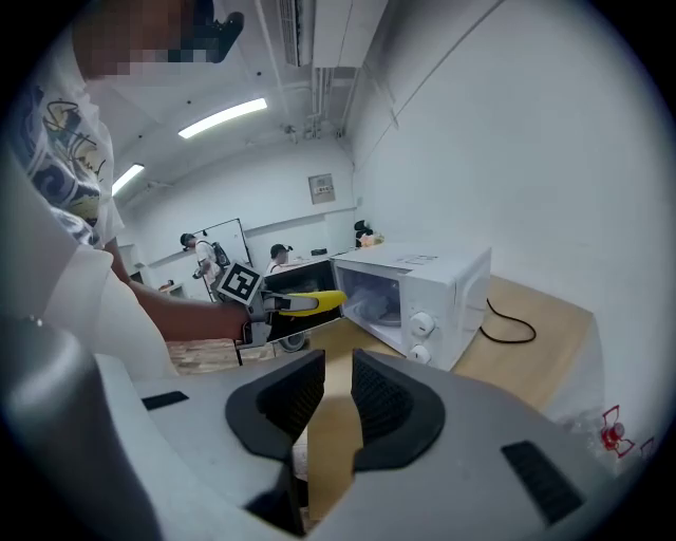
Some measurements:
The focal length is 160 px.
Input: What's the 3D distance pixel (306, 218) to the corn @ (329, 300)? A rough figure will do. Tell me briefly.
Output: 2.8 metres or so.
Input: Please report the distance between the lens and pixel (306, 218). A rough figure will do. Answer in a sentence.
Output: I'd estimate 2.9 metres.
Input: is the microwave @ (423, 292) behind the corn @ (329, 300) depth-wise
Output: No.
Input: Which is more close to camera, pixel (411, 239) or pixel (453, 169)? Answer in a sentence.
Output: Pretty sure it's pixel (453, 169).
